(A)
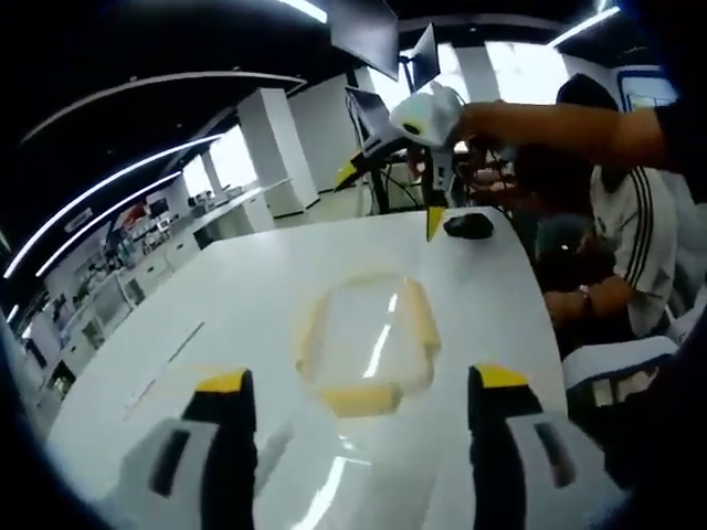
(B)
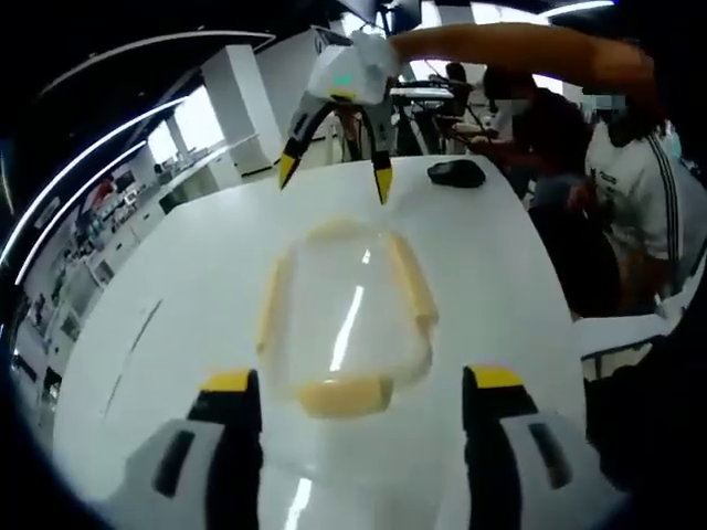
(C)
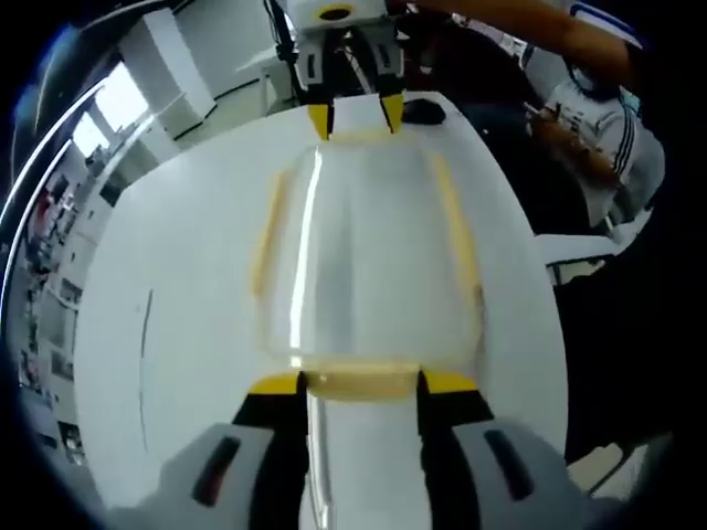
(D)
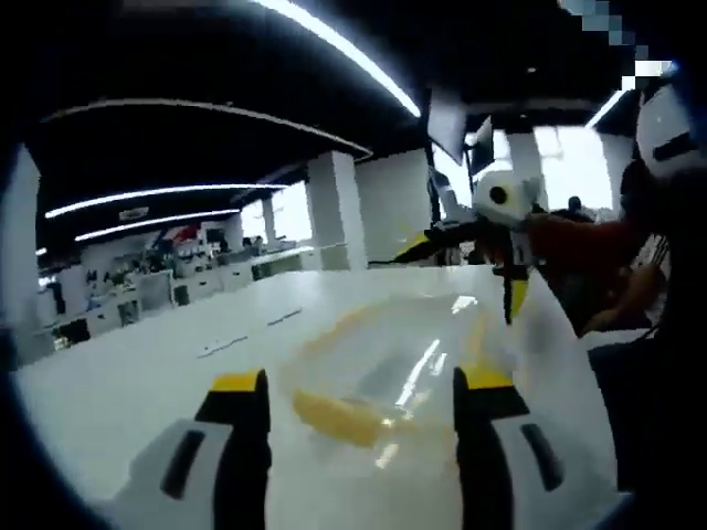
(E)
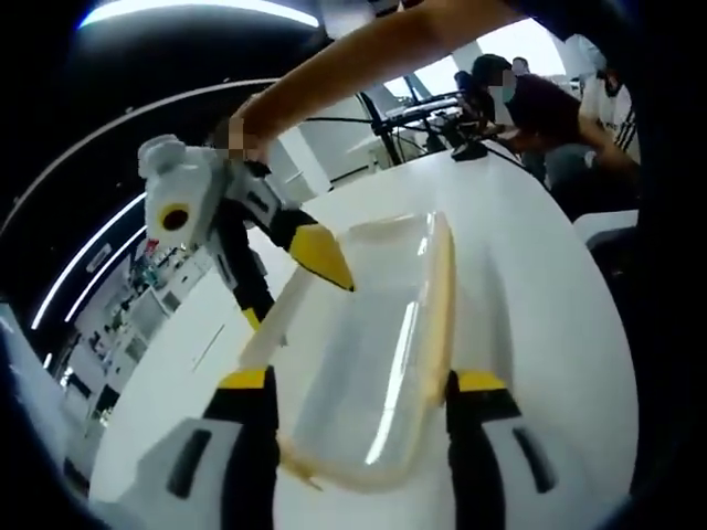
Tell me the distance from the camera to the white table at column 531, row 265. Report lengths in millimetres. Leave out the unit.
181

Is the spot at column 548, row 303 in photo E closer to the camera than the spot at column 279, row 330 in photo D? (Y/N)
Y.

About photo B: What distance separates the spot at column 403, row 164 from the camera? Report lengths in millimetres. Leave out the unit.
449

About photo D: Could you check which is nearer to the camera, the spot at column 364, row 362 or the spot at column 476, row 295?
spot at column 364, row 362

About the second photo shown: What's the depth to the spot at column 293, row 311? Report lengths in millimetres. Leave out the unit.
229

